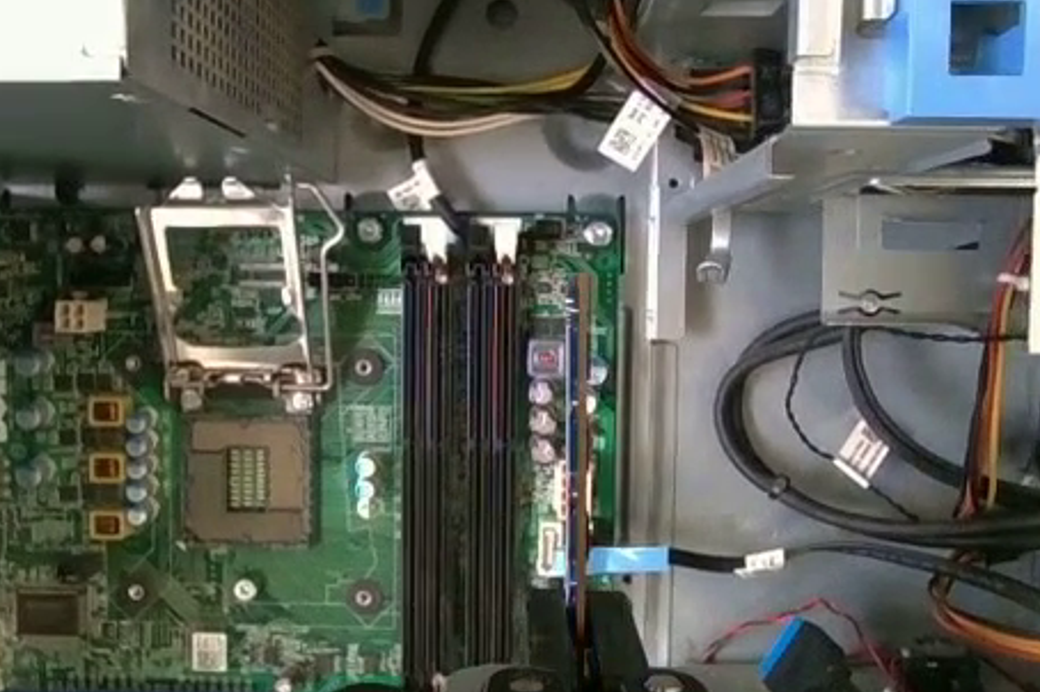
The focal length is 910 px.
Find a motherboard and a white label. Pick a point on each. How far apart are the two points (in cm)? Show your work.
Motherboard: pixel (214, 464), depth ≈ 28.9 cm
White label: pixel (640, 122), depth ≈ 25.6 cm
Gap across the image ≈ 16.6 cm
Depth gap = 28.9 - 25.6 = 3.3 cm
Total distance = √(gap across the image² + depth gap²) = √(16.6² + 3.3²) = 16.9 cm
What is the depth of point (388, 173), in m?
0.29
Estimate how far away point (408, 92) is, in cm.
27.7
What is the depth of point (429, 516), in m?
0.28
